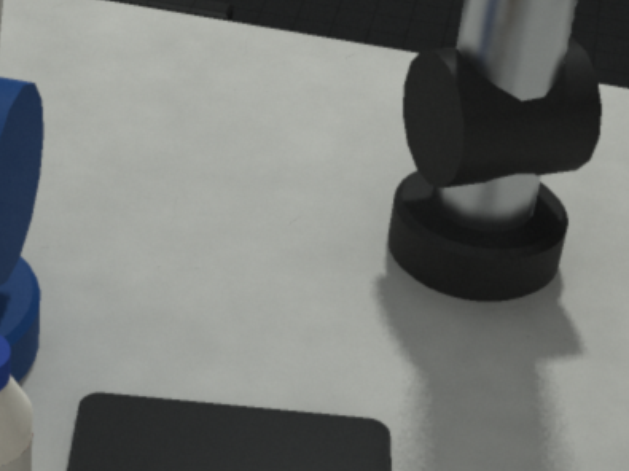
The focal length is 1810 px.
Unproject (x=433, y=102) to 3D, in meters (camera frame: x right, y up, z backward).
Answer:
(0.062, 0.069, -0.949)

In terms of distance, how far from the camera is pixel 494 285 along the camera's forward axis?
0.974 meters

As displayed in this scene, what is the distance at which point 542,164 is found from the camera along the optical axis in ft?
3.133

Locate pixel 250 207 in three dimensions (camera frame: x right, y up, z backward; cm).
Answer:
(-3.6, 1.6, -103.6)

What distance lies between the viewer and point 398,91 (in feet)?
3.815

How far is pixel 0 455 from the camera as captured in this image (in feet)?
2.424

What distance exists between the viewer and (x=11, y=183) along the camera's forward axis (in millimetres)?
831

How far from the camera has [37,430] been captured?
0.859 metres

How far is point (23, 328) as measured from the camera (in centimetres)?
87.0

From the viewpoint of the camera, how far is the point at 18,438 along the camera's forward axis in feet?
2.435

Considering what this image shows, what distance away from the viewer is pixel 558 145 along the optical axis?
94.7 centimetres

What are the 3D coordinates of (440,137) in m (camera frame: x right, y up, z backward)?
(0.065, 0.051, -0.948)
